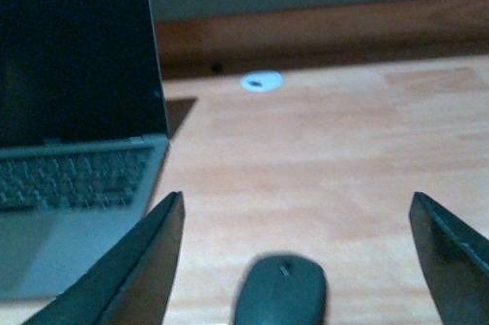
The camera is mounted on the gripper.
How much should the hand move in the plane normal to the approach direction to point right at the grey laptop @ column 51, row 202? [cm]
Left 22.2 centimeters / down 20.5 centimeters.
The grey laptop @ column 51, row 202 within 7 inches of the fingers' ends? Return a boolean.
False
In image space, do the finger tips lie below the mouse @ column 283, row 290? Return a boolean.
False.
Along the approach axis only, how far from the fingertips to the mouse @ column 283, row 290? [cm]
8.9 centimeters.
